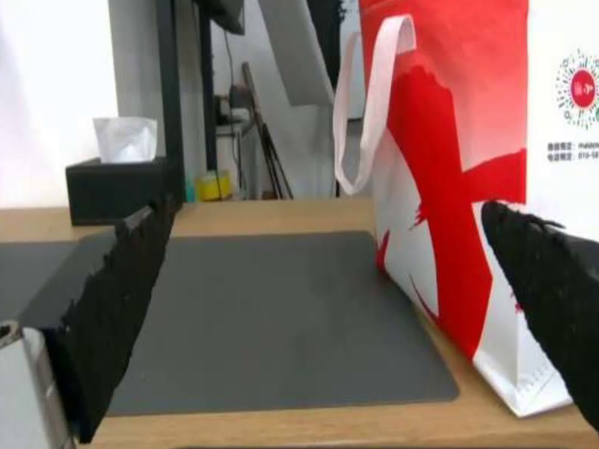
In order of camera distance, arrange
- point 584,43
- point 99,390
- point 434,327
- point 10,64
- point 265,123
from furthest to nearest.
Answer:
point 265,123 → point 10,64 → point 434,327 → point 584,43 → point 99,390

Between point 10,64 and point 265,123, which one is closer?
point 10,64

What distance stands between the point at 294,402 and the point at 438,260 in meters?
0.16

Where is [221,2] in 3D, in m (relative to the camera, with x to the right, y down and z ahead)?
(-0.245, -0.520, 1.133)

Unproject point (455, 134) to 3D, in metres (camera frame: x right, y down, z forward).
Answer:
(0.125, -0.054, 0.294)

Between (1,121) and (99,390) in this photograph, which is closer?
(99,390)

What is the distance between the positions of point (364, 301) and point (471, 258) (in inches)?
6.96

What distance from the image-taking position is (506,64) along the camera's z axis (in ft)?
0.87

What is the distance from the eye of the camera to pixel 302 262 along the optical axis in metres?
0.56

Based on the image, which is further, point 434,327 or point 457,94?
point 434,327

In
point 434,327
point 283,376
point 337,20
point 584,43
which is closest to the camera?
point 584,43

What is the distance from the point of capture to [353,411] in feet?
1.01

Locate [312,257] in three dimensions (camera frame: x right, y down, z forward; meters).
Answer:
(0.019, 0.039, 0.581)

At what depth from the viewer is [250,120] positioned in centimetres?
268.3

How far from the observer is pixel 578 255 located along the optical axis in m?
0.08

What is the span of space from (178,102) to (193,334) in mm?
721

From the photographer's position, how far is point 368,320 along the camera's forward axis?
422 mm

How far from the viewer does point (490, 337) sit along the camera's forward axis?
0.30 meters

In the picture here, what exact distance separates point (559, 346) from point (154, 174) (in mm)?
740

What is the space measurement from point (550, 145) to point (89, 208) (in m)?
0.78

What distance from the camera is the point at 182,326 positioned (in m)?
0.41

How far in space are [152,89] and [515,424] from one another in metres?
1.05

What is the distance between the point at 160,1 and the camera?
929 mm
